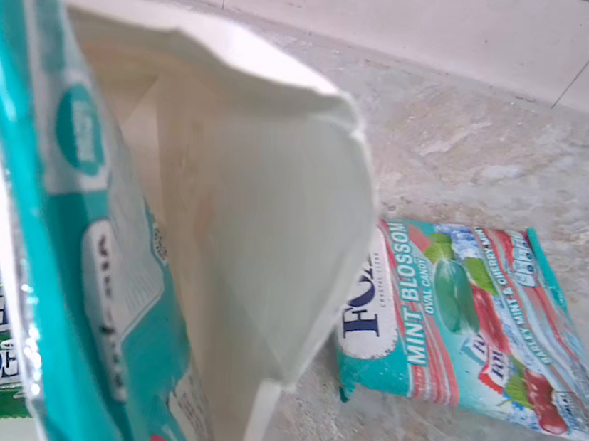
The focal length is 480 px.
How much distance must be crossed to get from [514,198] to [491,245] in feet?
0.27

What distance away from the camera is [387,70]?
0.51 m

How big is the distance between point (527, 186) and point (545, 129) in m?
0.07

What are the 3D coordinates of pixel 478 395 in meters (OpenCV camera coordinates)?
(0.092, 0.091, 0.313)

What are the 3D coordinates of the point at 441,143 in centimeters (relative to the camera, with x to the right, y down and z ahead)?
(11.0, -5.8, 47.0)

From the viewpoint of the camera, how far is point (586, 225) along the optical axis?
451 mm

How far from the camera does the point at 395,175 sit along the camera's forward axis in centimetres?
43.8

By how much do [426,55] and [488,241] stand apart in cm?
22.7

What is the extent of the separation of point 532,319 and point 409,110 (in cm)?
19.5

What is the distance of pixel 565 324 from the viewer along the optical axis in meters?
0.37

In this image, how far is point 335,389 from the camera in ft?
1.06

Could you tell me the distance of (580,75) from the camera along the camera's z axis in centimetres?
52.6

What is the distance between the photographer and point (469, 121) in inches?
19.46

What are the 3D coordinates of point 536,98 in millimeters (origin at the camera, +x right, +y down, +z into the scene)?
(202, -103, 550)

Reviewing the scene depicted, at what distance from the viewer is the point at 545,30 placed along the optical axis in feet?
1.66

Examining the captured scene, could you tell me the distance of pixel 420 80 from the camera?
51.3 cm

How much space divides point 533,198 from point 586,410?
168 millimetres
